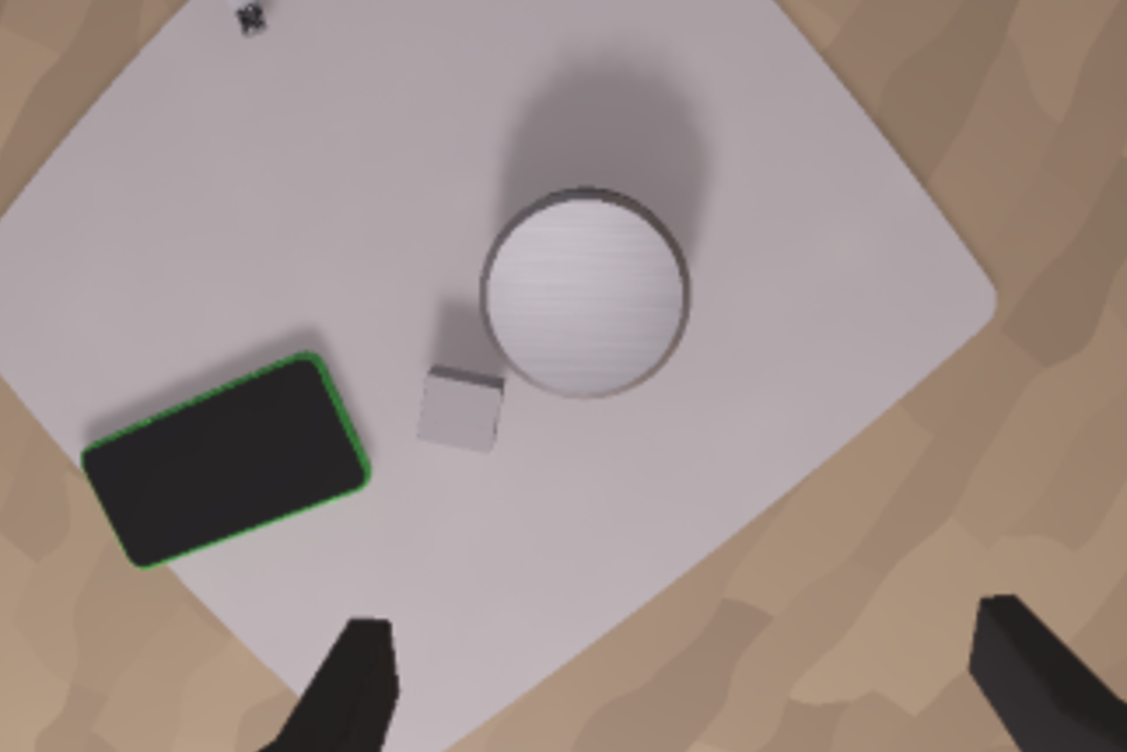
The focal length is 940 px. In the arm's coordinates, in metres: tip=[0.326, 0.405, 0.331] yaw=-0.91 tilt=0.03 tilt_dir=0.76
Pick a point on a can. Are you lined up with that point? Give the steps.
Can: at (586, 295)
Spot straight below the gripper: (622, 292)
Gap right in the picture ~ -0.015 m
Gap up in the picture ~ -0.001 m
Picture right, in the arm's axes = (cos(yaw), sin(yaw)) = (cos(-0.91), sin(-0.91)) = (0.614, -0.790)
Picture up, in the arm's axes = (-sin(yaw), cos(yaw)) = (0.790, 0.614)
Move = gap right * picture right + gap up * picture up = -0.015 * (0.614, -0.790) + (-0.001) * (0.790, 0.614) = (-0.010, 0.011) m
Target = tip + move = (0.326, 0.405) + (-0.010, 0.011) = (0.316, 0.416) m
Distance to move = sqrt((-0.010)**2 + 0.011**2) = 0.015 m
Lined up (within 0.02 m)? 0.015 < 0.02, so yes
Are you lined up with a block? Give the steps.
Block: at (460, 410)
Spot straight below the gripper: (622, 292)
Gap right in the picture ~ -0.069 m
Gap up in the picture ~ -0.051 m
Picture right, in the arm's axes = (cos(yaw), sin(yaw)) = (cos(-0.91), sin(-0.91)) = (0.614, -0.790)
Picture up, in the arm's axes = (-sin(yaw), cos(yaw)) = (0.790, 0.614)
Move = gap right * picture right + gap up * picture up = -0.069 * (0.614, -0.790) + (-0.051) * (0.790, 0.614) = (-0.083, 0.023) m
Target = tip + move = (0.326, 0.405) + (-0.083, 0.023) = (0.243, 0.428) m
Distance to move = sqrt((-0.083)**2 + 0.023**2) = 0.086 m
Lined up (within 0.02 m)? 0.086 >= 0.02, so no
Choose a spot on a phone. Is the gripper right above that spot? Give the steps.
Phone: at (229, 463)
Spot straight below the gripper: (622, 292)
Gap right in the picture ~ -0.182 m
Gap up in the picture ~ -0.079 m
Picture right, in the arm's axes = (cos(yaw), sin(yaw)) = (cos(-0.91), sin(-0.91)) = (0.614, -0.790)
Picture up, in the arm's axes = (-sin(yaw), cos(yaw)) = (0.790, 0.614)
Move = gap right * picture right + gap up * picture up = -0.182 * (0.614, -0.790) + (-0.079) * (0.790, 0.614) = (-0.174, 0.095) m
Target = tip + move = (0.326, 0.405) + (-0.174, 0.095) = (0.152, 0.500) m
Distance to move = sqrt((-0.174)**2 + 0.095**2) = 0.198 m
Lined up (within 0.02 m)? 0.198 >= 0.02, so no
